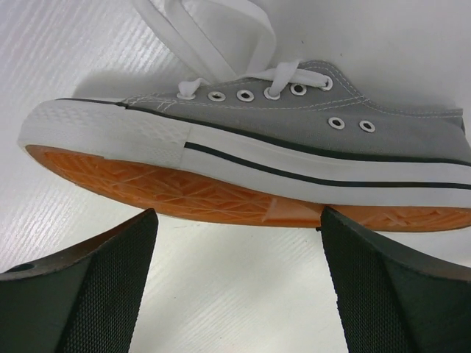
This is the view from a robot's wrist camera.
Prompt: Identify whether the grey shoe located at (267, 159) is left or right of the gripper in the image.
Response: Right

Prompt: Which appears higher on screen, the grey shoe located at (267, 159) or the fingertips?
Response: The grey shoe located at (267, 159)

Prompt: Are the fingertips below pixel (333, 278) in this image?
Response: No

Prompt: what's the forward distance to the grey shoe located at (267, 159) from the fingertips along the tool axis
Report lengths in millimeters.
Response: Roughly 8mm

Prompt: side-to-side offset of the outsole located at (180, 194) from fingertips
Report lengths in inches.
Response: Left by 1.0in

